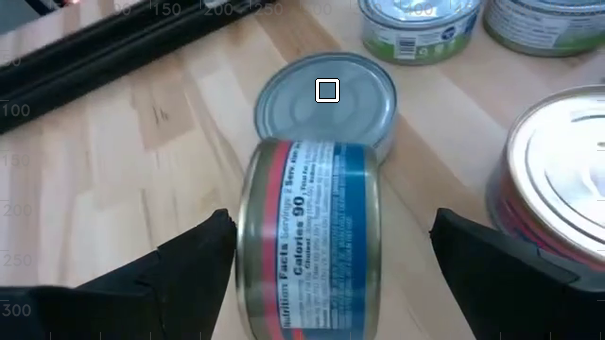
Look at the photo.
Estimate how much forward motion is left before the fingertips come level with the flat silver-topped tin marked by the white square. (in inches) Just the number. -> 3.9
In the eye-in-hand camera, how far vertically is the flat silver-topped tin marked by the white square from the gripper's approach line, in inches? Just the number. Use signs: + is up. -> 1.5
